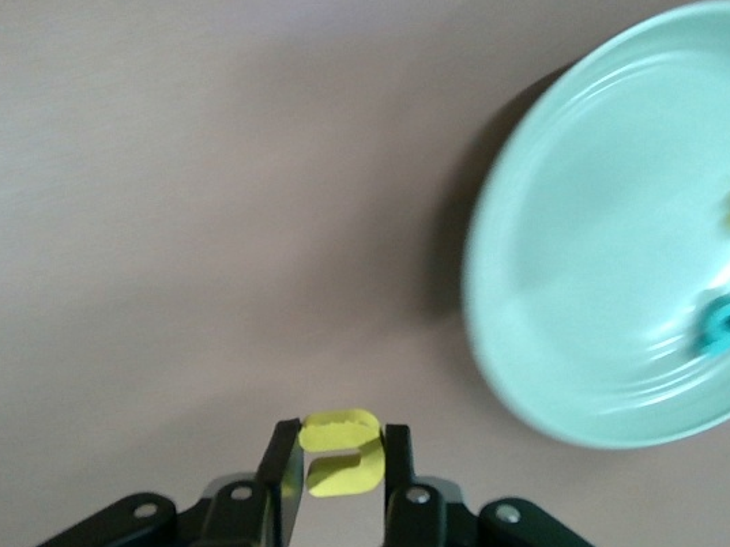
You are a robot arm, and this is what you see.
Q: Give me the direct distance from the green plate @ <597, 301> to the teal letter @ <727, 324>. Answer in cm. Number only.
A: 7.6
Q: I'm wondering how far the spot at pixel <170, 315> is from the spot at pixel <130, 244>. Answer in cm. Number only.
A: 3.4
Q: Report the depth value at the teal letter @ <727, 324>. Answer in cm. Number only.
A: 26.1
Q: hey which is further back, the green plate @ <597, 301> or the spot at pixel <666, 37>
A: green plate @ <597, 301>
